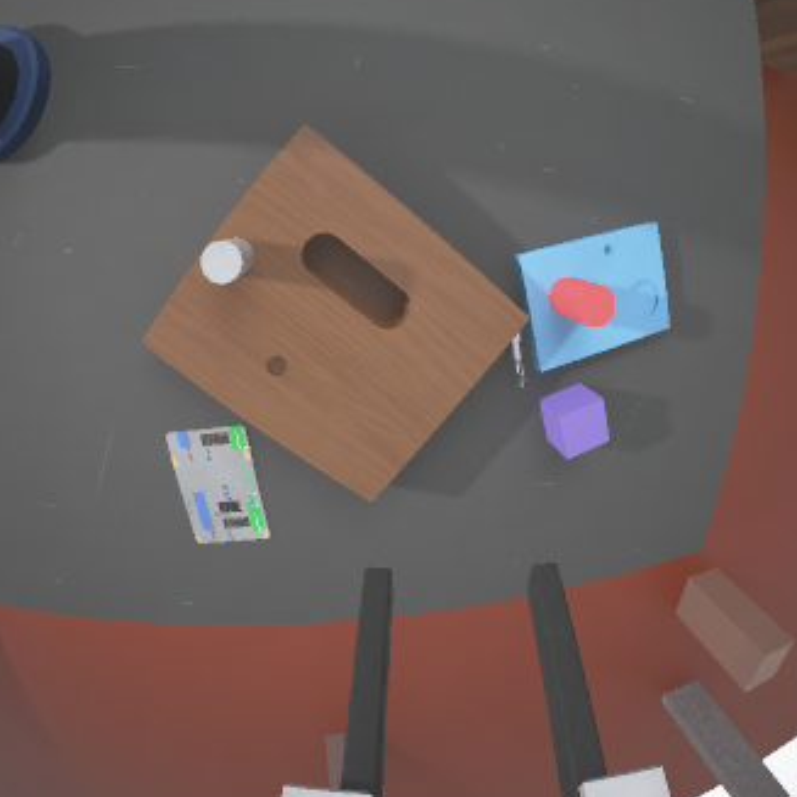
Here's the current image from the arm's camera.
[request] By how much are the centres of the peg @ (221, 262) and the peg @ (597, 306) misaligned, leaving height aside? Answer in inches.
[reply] 7.7 inches
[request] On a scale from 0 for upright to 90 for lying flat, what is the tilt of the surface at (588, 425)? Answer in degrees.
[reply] 90°
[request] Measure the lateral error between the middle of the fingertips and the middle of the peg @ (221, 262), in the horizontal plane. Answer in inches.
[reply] 4.7 inches
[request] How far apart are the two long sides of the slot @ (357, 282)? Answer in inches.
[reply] 0.9 inches
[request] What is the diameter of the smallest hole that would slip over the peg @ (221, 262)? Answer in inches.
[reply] 0.8 inches
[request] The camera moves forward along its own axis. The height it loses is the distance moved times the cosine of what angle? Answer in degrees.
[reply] 22°
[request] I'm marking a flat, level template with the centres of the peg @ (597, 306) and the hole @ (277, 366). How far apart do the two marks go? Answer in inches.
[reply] 7.0 inches
